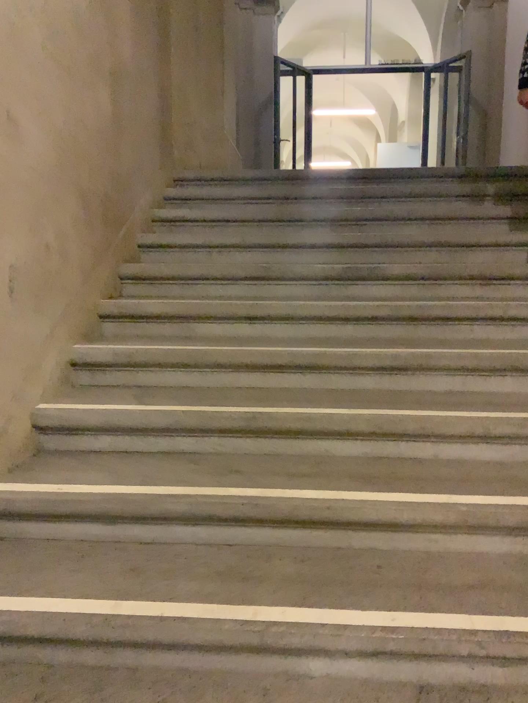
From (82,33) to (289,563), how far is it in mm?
2151

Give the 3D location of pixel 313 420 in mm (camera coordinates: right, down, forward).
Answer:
(166, 251, 1917)

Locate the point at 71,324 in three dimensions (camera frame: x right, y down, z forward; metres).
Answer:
(-0.74, -0.08, 2.25)

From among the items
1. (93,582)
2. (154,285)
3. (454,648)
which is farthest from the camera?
(154,285)

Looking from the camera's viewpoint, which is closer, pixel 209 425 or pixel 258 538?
pixel 258 538

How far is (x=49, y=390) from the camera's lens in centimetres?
206

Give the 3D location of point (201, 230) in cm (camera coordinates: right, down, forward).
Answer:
(-34, -61, 316)

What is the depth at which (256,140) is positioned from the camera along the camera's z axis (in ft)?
16.3

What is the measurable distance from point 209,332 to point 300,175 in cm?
187

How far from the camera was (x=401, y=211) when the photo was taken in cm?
326

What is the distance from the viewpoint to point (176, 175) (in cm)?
378

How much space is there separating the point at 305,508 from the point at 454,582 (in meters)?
0.41

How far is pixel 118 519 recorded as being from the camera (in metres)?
1.69

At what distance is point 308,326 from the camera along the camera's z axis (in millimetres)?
2445

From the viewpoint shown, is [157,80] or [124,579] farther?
[157,80]

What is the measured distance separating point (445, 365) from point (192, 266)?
131cm

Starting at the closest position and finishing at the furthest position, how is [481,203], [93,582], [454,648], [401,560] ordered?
[454,648], [93,582], [401,560], [481,203]

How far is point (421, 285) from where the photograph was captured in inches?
104

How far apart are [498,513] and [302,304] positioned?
4.17 feet

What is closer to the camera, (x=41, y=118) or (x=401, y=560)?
(x=401, y=560)

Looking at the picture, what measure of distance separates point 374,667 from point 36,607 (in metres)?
0.78

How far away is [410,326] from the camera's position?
2414 mm

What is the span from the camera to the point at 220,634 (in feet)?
4.35
